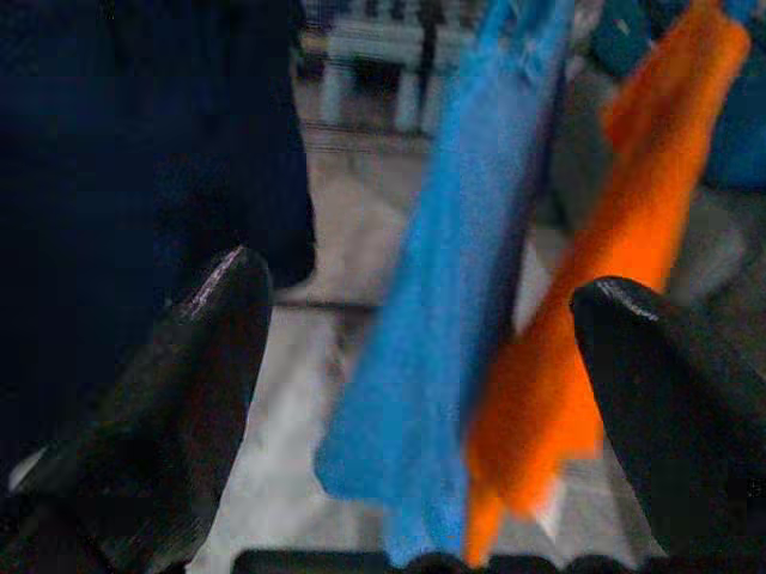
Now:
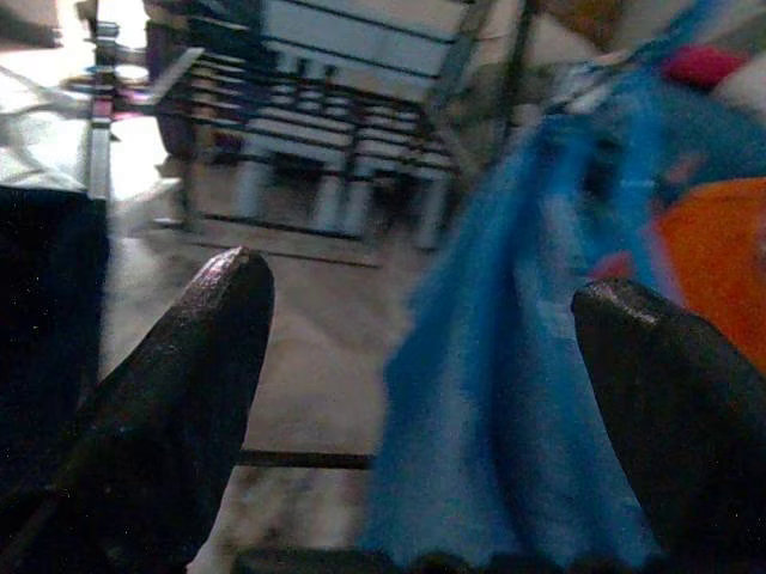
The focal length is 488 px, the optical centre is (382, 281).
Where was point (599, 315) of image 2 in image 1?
on the gripper
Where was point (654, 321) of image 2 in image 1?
on the gripper
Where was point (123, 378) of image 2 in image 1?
on the gripper
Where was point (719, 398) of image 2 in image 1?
on the gripper
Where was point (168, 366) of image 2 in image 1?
on the gripper
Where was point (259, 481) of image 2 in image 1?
[351, 327]
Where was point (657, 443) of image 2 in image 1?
on the gripper
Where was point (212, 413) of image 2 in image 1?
on the gripper
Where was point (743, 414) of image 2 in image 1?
on the gripper
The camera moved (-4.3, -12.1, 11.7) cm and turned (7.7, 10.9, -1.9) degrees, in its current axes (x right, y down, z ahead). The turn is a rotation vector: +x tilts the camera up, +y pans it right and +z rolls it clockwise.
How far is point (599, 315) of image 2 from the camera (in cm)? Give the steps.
Match in image 1: it moves with the camera, so can't triangulate
Depth ≈ 9.4 cm
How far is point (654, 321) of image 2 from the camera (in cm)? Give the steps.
Match in image 1: it moves with the camera, so can't triangulate
Depth ≈ 7.8 cm
